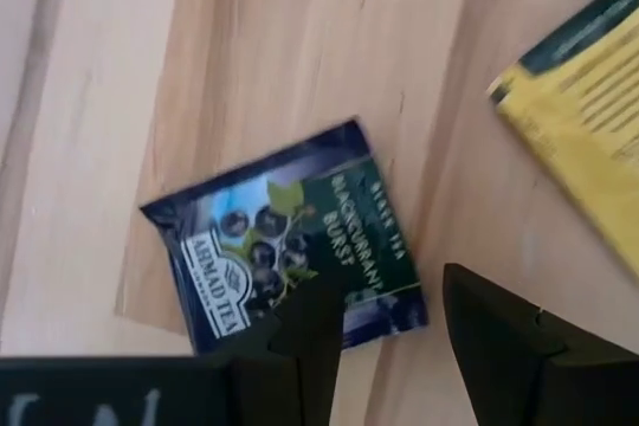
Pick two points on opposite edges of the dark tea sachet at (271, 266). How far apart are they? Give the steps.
Real size ≈ 7.2 cm
Edge pixels: (180, 301), (396, 219)
Size in pixels = √((396 - 180)² + (301 - 219)²) = 231 px
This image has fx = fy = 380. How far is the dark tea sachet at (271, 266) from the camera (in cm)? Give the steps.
Distance from the camera = focal length × real size / size in pixels = 380 × 7.2 / 231 = 11.8 cm
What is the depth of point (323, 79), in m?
0.120
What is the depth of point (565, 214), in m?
0.111
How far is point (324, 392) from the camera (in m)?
0.079
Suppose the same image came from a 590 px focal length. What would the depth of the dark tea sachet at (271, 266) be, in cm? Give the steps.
Distance from the camera = focal length × real size / size in pixels = 590 × 7.2 / 231 = 18.4 cm
